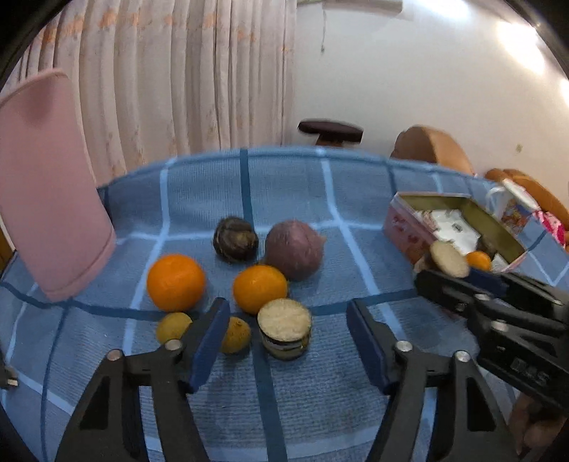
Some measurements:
Question: Distance, the point at (251, 271) to the point at (159, 294)? Measure in cm. Reply in plain English.
Answer: Straight-line distance, the point at (251, 271) to the point at (159, 294): 7.0 cm.

Question: Ranking the point at (384, 309) and the point at (442, 210) by distance from the camera, which comes out farther? Reply in plain English.
Answer: Of the point at (384, 309) and the point at (442, 210), the one sitting further away is the point at (442, 210).

Question: Say how far the point at (308, 102) is from the point at (238, 420). Measure in cm. Reply in plain English.
Answer: A straight line from the point at (308, 102) to the point at (238, 420) would be 265.6 cm long.

Question: Order the point at (251, 271) and the point at (249, 427) by distance to the camera: which is closest? Reply in plain English.
Answer: The nearer to the camera, of the point at (251, 271) and the point at (249, 427), is the point at (249, 427).

Question: depth of the point at (238, 420)
Measure in cm. Reply in plain English.
Answer: The point at (238, 420) sits 9.7 cm from the camera.

Question: Which of these two is further from the camera: the point at (159, 294), the point at (308, 102)? Reply in plain English.
Answer: Between the point at (308, 102) and the point at (159, 294), the one that lies farther from the camera is the point at (308, 102).

